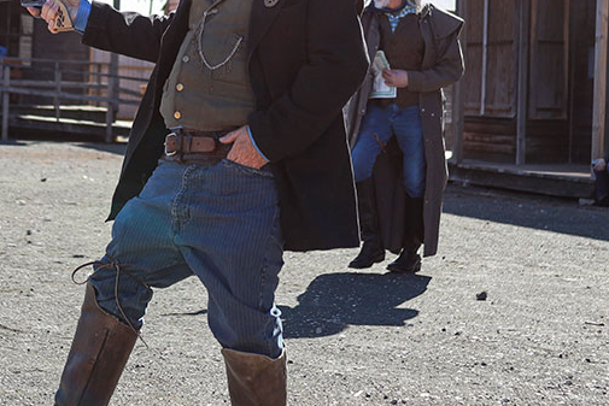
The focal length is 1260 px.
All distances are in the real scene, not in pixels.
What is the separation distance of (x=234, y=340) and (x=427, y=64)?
459 cm

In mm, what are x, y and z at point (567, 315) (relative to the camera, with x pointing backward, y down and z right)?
(-6952, 588, 1388)

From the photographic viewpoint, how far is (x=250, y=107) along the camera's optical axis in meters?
3.64

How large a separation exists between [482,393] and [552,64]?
42.8 ft

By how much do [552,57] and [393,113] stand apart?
393 inches

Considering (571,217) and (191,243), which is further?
(571,217)

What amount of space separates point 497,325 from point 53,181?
8352 millimetres

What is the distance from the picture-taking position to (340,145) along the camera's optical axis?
12.2 ft

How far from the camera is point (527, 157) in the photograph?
17644 mm

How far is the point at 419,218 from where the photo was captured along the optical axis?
8183 mm

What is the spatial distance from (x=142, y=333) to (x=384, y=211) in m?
2.59

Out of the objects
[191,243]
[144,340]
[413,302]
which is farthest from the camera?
[413,302]

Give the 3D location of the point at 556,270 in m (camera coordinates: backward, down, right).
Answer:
(-8.71, 0.44, 1.67)

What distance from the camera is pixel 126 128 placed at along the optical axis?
22582 mm

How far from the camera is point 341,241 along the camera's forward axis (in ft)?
11.8

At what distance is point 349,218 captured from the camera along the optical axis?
144 inches

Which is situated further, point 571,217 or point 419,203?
point 571,217

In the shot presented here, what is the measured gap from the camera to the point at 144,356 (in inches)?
213

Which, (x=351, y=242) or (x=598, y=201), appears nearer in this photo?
(x=351, y=242)

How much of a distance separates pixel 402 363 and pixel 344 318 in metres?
0.97

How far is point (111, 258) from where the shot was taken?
3.69 metres

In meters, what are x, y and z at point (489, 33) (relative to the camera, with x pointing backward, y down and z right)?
(-18.01, -2.41, 2.60)

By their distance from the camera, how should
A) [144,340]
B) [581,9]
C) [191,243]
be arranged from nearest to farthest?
1. [191,243]
2. [144,340]
3. [581,9]
